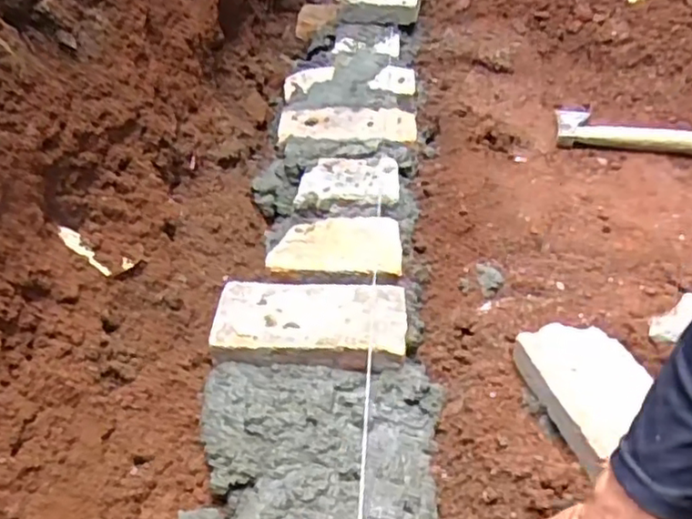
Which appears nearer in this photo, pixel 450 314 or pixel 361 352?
pixel 361 352

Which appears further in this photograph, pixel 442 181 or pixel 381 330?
pixel 442 181

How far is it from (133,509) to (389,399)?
280 mm

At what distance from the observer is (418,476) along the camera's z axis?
0.70 metres

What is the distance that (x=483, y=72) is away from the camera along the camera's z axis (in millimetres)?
1300

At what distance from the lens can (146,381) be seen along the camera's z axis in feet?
2.35

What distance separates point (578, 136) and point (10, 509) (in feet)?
3.21

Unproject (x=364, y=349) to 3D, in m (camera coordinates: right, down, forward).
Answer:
(0.021, 0.100, 0.755)

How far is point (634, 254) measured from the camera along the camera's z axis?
0.93 m

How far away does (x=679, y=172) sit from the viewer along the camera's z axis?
1.11m

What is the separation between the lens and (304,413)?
0.71 meters

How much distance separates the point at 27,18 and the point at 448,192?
0.58 meters

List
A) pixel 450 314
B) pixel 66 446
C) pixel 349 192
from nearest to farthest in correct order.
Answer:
1. pixel 66 446
2. pixel 450 314
3. pixel 349 192

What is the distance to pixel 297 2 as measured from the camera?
151.4 centimetres

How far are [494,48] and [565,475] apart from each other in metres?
0.92

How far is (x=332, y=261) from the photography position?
85.3cm

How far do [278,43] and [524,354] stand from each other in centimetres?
86.1

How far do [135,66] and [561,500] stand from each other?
2.147ft

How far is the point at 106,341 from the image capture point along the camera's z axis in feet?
2.27

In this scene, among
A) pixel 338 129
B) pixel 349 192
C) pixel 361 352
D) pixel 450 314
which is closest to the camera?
pixel 361 352

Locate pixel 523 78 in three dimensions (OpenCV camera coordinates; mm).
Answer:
(339, -346, 1287)

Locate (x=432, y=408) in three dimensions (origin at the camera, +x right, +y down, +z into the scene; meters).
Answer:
(0.096, 0.164, 0.741)
